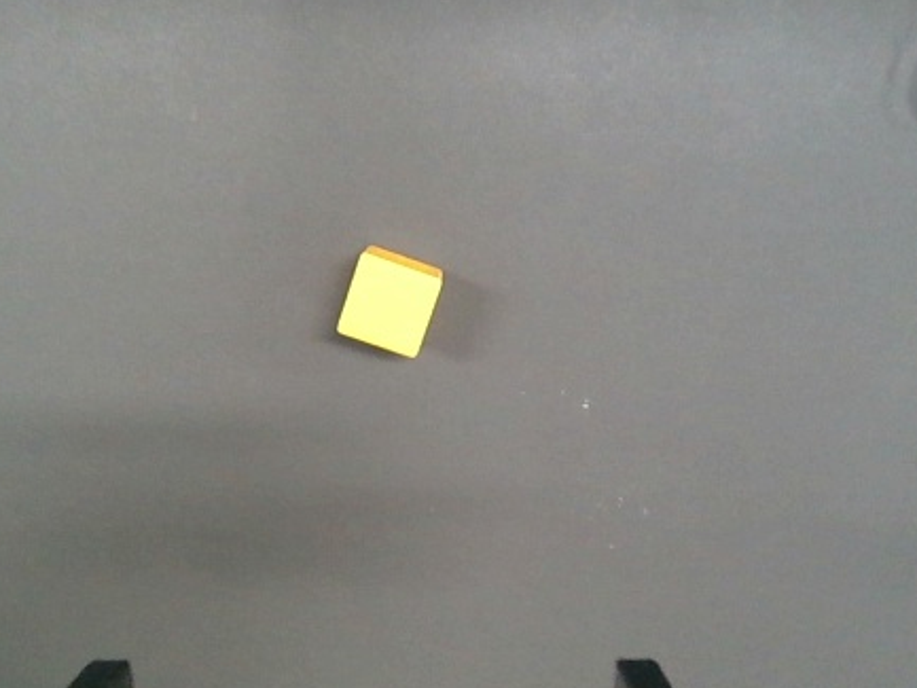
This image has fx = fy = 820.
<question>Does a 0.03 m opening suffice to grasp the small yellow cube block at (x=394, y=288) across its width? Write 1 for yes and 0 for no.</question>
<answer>0</answer>
